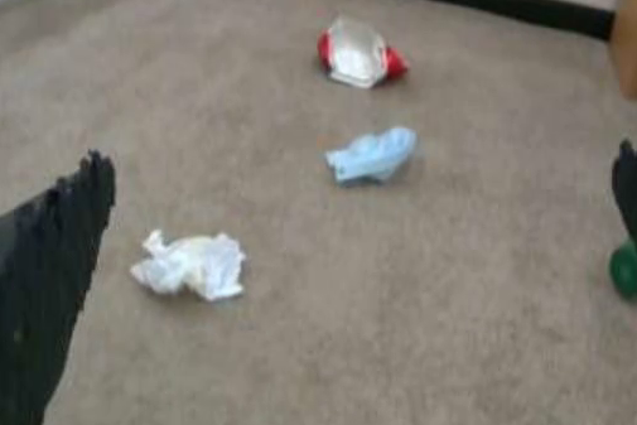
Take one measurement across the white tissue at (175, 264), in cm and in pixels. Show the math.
Physical span ≈ 9.6 cm
Endpoints: (139, 262), (240, 268)
Span in the image = √((240 − 139)² + (268 − 262)²) = 101 px
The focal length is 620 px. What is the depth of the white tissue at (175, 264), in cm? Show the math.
Depth = focal length × physical span / span in the image = 620 × 9.6 / 101 = 58.9 cm
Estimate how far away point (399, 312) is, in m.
0.603
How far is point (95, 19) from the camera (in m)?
1.160
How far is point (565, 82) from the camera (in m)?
1.155
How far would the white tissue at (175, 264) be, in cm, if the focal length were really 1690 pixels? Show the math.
Depth = focal length × physical span / span in the image = 1690 × 9.6 / 101 = 160.6 cm
